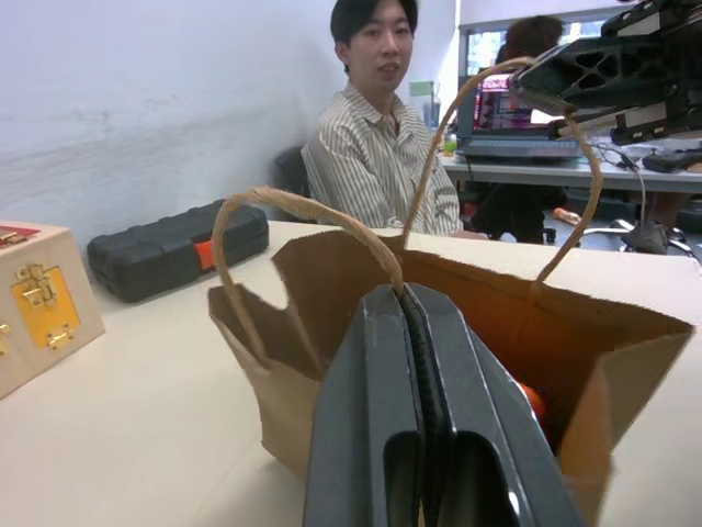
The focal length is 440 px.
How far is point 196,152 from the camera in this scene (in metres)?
0.85

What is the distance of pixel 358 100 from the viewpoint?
97.0cm

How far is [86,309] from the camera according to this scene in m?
0.49

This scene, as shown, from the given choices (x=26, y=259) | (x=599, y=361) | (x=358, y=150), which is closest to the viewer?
(x=599, y=361)

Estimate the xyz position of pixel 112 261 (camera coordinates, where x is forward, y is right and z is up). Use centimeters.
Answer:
(56.4, -31.2, 0.5)

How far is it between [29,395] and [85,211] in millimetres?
339

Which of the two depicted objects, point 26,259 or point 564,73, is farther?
point 26,259

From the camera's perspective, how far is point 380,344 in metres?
0.07

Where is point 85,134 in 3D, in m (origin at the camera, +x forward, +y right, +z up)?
(0.657, -0.406, 0.201)

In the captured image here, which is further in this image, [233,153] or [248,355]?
[233,153]

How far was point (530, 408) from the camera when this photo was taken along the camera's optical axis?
2.41 inches

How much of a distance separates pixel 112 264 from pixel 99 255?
0.169 ft

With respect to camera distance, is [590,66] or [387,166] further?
[387,166]

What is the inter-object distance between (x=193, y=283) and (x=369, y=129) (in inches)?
21.38

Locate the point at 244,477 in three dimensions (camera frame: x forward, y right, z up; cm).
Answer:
(31.8, -7.9, -15.6)

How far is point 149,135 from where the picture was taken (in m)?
0.75

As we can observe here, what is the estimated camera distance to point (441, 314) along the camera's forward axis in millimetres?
77

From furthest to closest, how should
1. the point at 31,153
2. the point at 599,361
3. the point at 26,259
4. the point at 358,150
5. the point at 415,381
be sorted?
the point at 358,150, the point at 31,153, the point at 26,259, the point at 599,361, the point at 415,381

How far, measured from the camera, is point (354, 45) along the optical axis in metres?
0.93

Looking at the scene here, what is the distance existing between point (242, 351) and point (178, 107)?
2.395 feet

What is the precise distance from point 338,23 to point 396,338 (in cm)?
101.6

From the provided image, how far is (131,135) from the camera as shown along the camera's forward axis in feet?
2.37

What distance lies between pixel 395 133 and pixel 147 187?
56.4 centimetres
